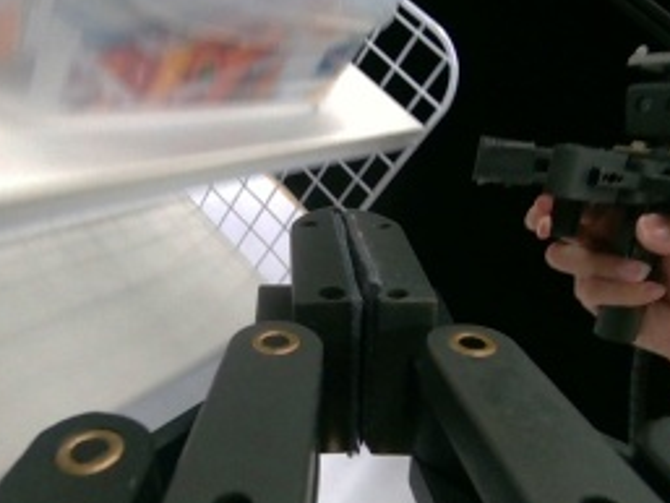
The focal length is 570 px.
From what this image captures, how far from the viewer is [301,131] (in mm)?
263

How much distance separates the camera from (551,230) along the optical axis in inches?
13.01

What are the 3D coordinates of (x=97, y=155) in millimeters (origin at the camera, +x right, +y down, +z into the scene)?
(-72, -29, 167)

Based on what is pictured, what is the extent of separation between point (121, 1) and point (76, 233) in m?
0.289

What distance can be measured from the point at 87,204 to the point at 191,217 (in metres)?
0.334

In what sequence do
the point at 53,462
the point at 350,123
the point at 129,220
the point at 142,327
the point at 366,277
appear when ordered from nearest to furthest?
the point at 53,462 → the point at 366,277 → the point at 350,123 → the point at 142,327 → the point at 129,220

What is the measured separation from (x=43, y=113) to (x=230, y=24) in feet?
0.217

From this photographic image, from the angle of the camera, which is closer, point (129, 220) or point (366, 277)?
point (366, 277)

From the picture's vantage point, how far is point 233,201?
537 mm

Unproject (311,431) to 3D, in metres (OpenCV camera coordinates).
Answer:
(-0.003, 0.020, 0.061)

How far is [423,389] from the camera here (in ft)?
0.259

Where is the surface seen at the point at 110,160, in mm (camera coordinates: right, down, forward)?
(-69, -28, 170)

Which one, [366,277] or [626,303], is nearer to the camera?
[366,277]

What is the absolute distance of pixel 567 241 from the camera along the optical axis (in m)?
0.337

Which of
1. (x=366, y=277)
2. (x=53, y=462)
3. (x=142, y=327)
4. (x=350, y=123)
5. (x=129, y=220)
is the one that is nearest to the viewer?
(x=53, y=462)

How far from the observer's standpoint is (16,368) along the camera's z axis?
0.995ft

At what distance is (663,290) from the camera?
0.331 meters

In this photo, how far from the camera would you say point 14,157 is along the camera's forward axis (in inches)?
5.79

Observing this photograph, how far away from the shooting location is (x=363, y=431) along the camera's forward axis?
90 millimetres

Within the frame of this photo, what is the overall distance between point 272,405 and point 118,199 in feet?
0.422

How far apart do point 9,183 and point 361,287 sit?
0.335ft

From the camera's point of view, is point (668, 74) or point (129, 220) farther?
point (129, 220)

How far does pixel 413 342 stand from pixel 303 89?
7.96 inches
